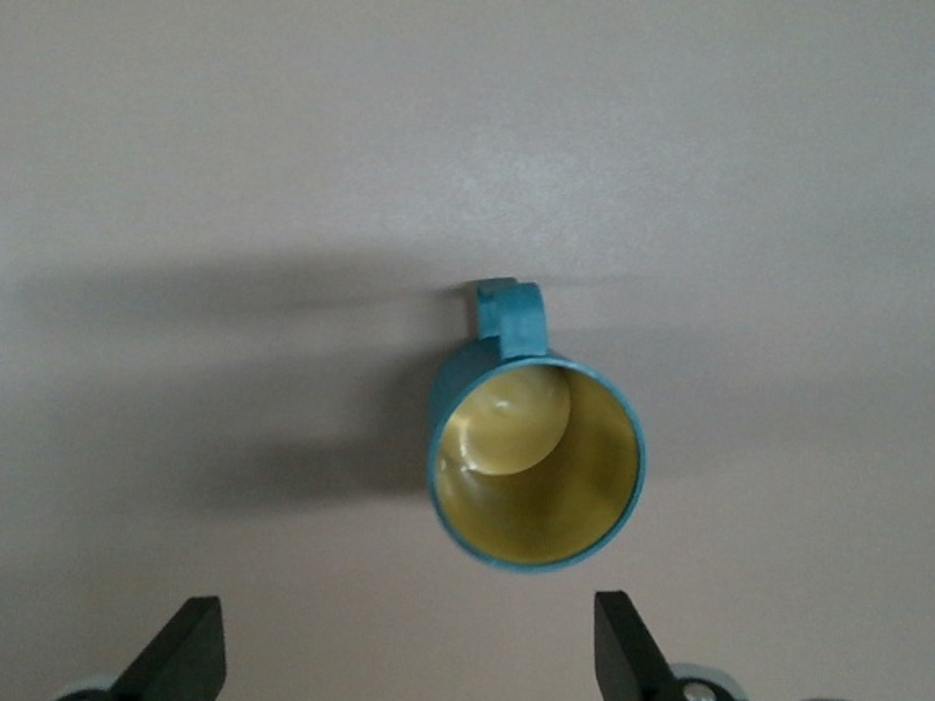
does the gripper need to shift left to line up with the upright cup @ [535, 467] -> no
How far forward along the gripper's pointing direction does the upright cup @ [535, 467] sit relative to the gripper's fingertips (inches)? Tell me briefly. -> Approximately 6.2 inches.
